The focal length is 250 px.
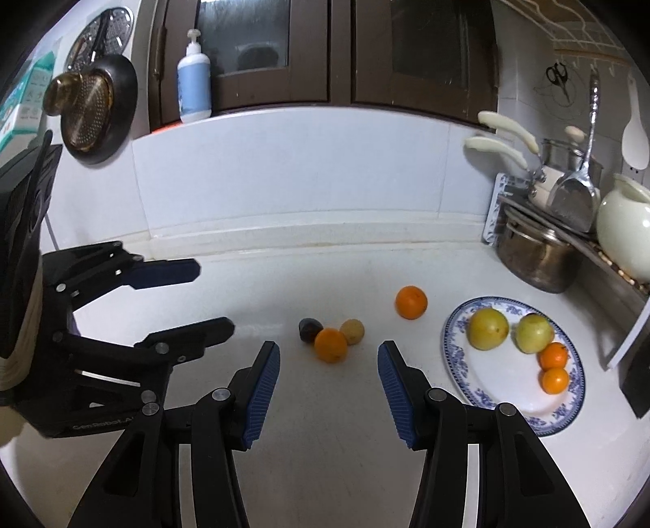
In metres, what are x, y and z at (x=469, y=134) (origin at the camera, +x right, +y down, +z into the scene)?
(0.269, -0.277, 0.366)

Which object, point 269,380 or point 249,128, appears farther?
point 249,128

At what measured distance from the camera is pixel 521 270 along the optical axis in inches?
14.19

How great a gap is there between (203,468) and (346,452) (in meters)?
0.16

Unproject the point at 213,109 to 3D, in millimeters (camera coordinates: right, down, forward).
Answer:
(-213, -310, 345)

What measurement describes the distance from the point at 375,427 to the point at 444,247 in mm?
379

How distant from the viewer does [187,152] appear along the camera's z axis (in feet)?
1.09

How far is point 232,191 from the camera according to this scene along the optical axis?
38.5cm

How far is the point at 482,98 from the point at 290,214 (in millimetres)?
504

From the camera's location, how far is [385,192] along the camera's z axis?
423 mm

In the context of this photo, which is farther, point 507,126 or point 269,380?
point 507,126

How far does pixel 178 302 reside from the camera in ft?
1.02

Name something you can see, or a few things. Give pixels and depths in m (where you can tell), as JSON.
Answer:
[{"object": "white jar", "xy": [624, 233]}, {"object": "blue-and-white plate", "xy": [463, 365], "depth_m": 0.218}, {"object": "soap bottle", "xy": [193, 83]}, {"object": "steel pot", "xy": [536, 260], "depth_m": 0.330}, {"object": "small yellowish fruit", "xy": [352, 330], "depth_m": 0.251}, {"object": "dark fruit", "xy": [310, 329], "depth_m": 0.252}]

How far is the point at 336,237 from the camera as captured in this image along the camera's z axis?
17.44 inches

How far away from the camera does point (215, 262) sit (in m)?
0.40

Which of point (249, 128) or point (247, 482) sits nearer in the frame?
point (247, 482)

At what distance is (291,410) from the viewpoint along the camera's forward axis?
0.20 m

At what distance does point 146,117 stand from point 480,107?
2.295 feet
